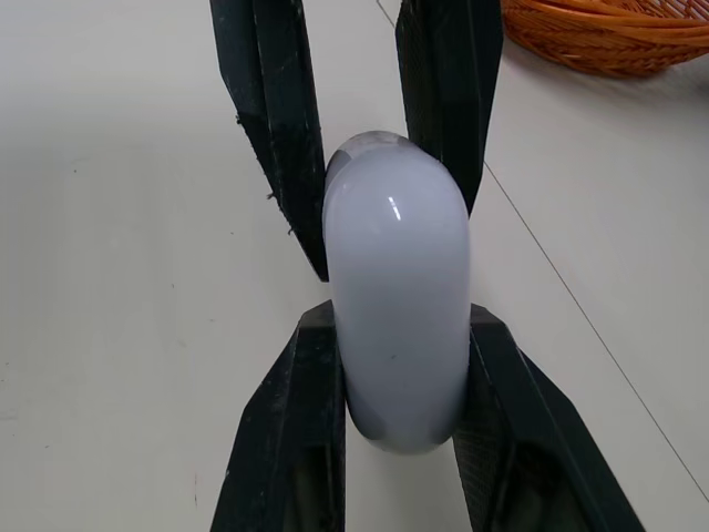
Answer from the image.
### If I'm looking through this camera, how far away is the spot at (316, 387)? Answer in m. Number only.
0.063

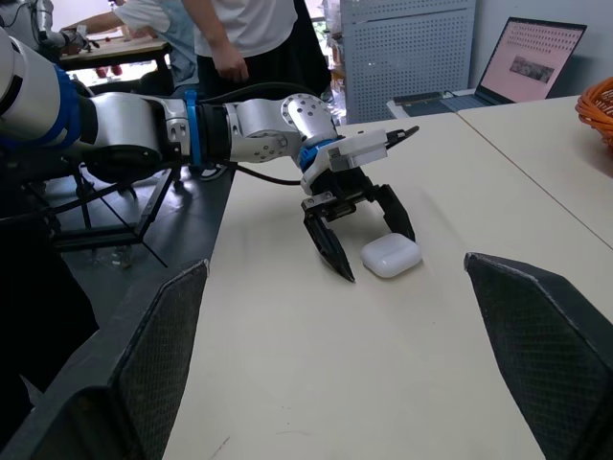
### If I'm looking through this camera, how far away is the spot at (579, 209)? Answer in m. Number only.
0.414

